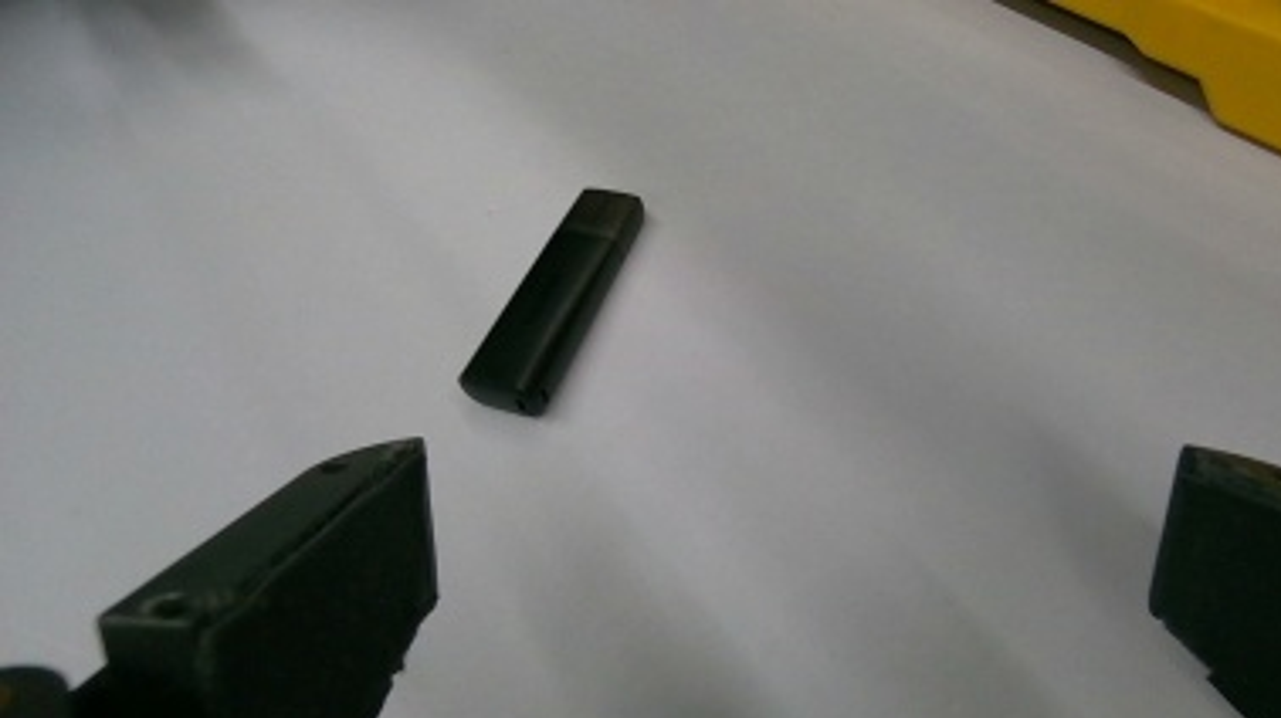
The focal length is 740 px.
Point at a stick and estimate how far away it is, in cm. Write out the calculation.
Pixel: (554, 303)
Edges: (523, 280), (592, 317)
Size in the image = √((592 - 523)² + (317 - 280)²) = 78 px
True size ≈ 1.8 cm
Distance from the camera = focal length · true size / size in the image = 740 · 1.8 / 78 = 17.1 cm
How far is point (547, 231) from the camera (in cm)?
18.6
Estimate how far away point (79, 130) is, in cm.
23.3
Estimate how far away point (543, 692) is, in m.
0.124
